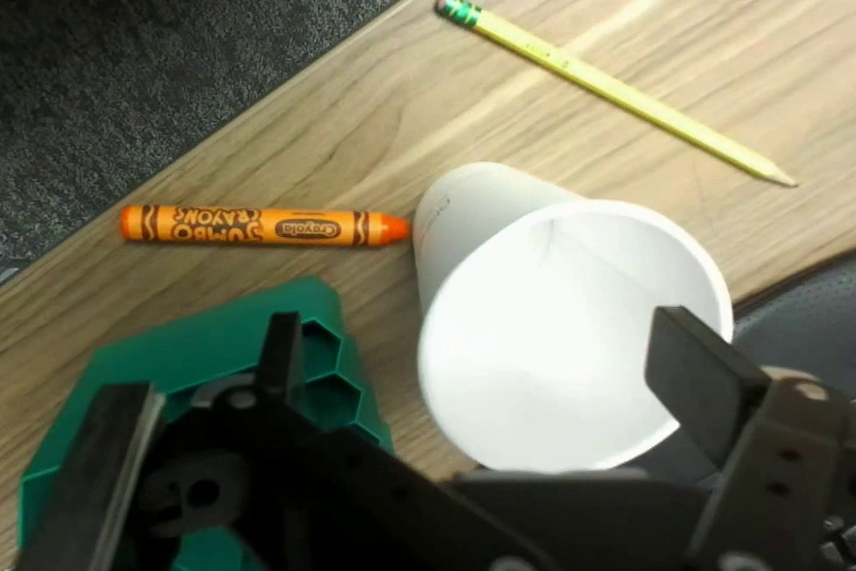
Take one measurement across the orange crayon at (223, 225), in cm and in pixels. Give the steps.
Real span ≈ 12.1 cm
Endpoints: (119, 222), (409, 231)
Span in pixels = √((409 − 119)² + (231 − 222)²) = 290 px
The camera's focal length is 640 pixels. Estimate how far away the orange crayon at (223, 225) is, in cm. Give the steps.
Distance = focal length × real span / span in pixels = 640 × 12.1 / 290 = 26.7 cm
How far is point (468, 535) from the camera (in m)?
0.07
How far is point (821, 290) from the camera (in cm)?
31.7
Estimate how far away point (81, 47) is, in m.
0.95
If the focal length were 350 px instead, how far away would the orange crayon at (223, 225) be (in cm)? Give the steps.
Distance = focal length × real span / span in pixels = 350 × 12.1 / 290 = 14.6 cm
